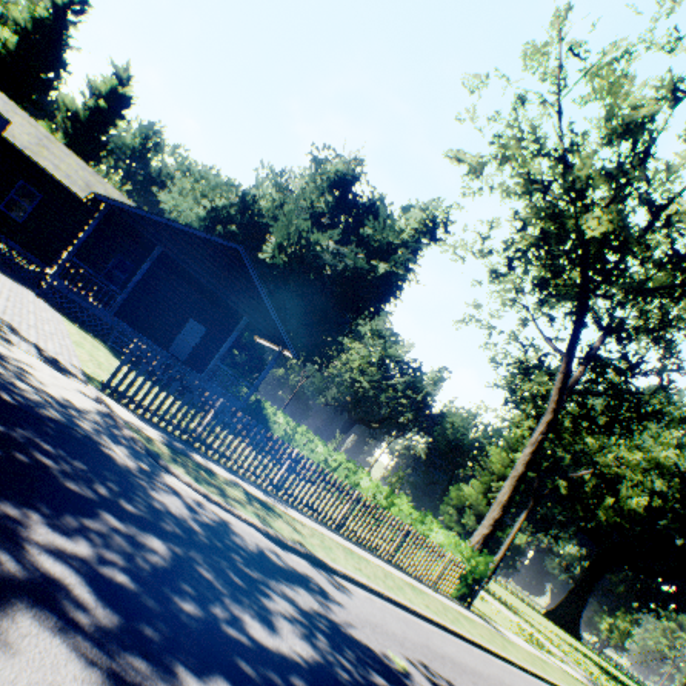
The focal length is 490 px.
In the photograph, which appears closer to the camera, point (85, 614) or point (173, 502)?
point (85, 614)

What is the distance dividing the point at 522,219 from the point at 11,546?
23812 mm

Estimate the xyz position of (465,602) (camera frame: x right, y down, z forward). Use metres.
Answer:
(4.17, 9.08, 17.22)

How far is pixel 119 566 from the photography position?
12.2ft

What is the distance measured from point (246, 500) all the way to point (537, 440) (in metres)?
15.6

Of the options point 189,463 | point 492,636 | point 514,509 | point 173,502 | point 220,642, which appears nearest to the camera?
point 220,642

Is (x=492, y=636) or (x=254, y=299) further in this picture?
(x=254, y=299)

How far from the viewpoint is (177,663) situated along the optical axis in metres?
3.09

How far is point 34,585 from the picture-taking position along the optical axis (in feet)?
9.22

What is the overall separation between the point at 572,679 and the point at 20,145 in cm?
3014

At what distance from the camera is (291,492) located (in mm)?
12258

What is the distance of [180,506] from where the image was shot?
6197 mm

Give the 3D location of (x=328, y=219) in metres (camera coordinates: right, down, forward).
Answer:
(-1.58, -10.82, 44.33)

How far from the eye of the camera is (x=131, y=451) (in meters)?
6.96

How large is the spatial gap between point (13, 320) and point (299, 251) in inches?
1039

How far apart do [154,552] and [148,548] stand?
0.07 meters

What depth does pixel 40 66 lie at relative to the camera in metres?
47.6

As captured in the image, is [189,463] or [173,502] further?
[189,463]

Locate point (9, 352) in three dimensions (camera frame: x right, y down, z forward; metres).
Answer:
(-5.42, 0.16, 7.43)

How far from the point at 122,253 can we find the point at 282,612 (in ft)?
73.6

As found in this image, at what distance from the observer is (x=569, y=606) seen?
6844cm

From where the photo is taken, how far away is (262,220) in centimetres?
3917

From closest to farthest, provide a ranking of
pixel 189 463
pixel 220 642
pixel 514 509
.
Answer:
pixel 220 642 < pixel 189 463 < pixel 514 509
